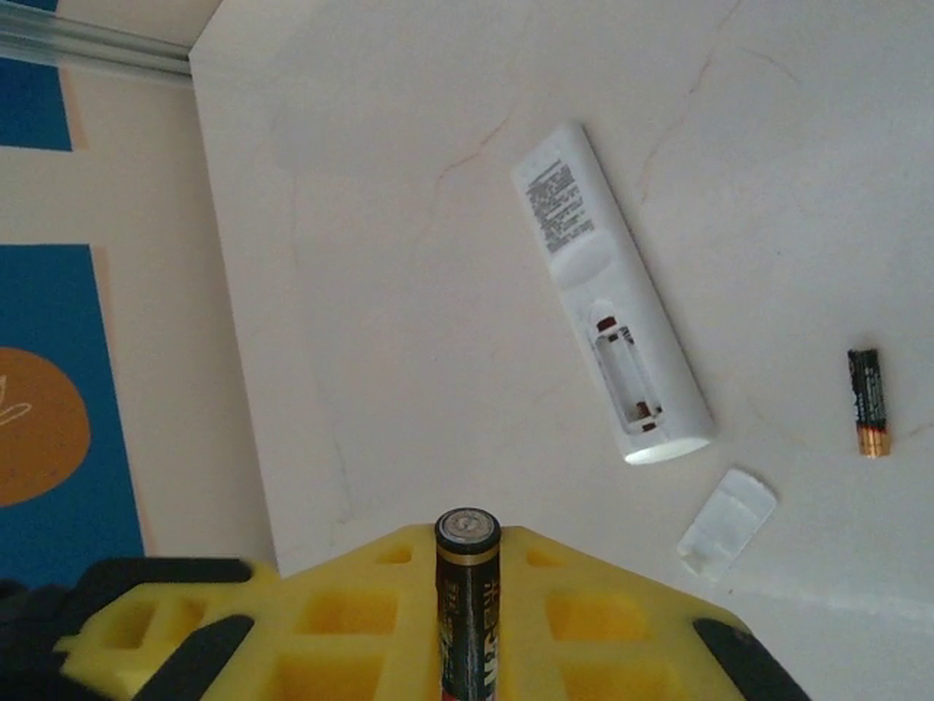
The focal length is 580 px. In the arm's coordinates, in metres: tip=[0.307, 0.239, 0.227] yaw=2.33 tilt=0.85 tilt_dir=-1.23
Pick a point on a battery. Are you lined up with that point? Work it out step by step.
Battery: pixel (467, 612)
Spot straight below the gripper: (837, 376)
Error right in the picture ≈ 0.006 m, after correcting for the viewing angle (in raw pixels, the point is left of the landing spot)
Error up in the picture ≈ -0.004 m
Picture right, in the arm's axes = (cos(yaw), sin(yaw)) = (cos(2.33), sin(2.33)) = (-0.688, 0.725)
Picture up, in the arm's axes = (-sin(yaw), cos(yaw)) = (-0.725, -0.688)
Move = error right × picture right + error up × picture up = 0.006 × (-0.688, 0.725) + (-0.004) × (-0.725, -0.688) = (-0.001, 0.007) m
New position = tip + move = (0.307, 0.239) + (-0.001, 0.007) = (0.306, 0.246) m
Length of the move = √((-0.001)² + 0.007²) = 0.007 m
Lined up (within 0.02 m)? 0.007 < 0.02, so yes
